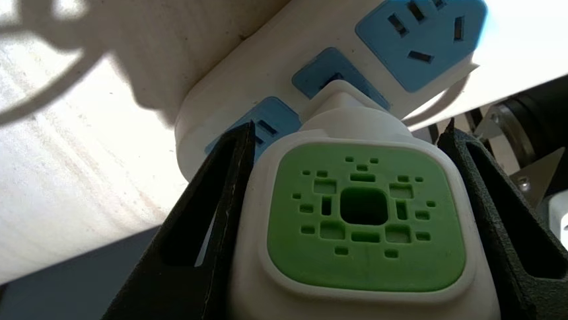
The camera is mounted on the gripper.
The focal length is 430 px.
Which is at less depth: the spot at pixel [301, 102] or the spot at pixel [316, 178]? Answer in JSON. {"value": "spot at pixel [316, 178]"}
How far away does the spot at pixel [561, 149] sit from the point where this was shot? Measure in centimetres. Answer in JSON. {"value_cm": 36.5}
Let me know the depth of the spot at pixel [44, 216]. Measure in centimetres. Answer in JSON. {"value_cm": 22.1}
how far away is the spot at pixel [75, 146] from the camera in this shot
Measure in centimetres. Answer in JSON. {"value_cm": 19.3}
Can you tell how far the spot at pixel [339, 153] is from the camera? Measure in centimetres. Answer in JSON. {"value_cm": 9.0}
